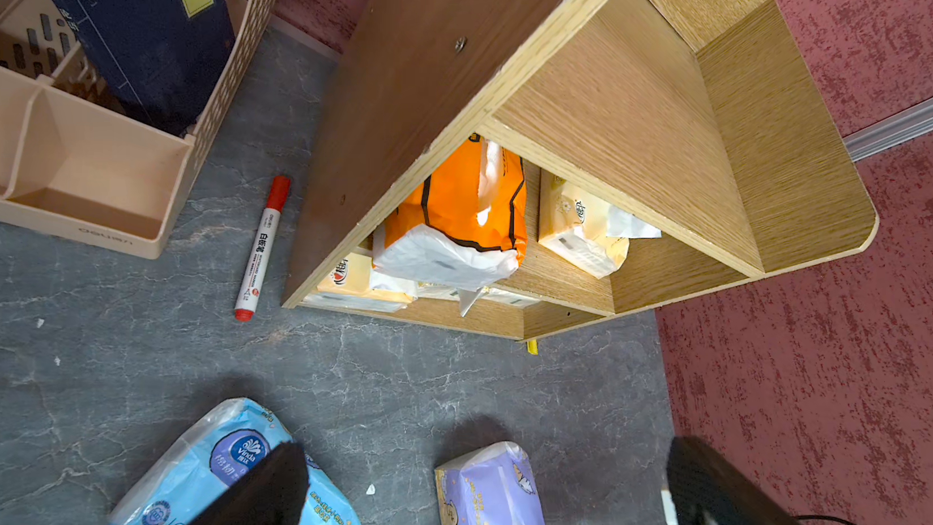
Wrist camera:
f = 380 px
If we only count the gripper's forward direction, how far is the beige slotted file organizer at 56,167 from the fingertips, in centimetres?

23.1 cm

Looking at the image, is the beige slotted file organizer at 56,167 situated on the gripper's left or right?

left

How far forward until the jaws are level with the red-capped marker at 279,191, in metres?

0.317 m

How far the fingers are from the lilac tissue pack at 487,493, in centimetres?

34.7 cm

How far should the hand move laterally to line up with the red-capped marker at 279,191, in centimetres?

left: 21.9 cm

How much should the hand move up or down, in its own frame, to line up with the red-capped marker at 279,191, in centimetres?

down: 4.9 cm

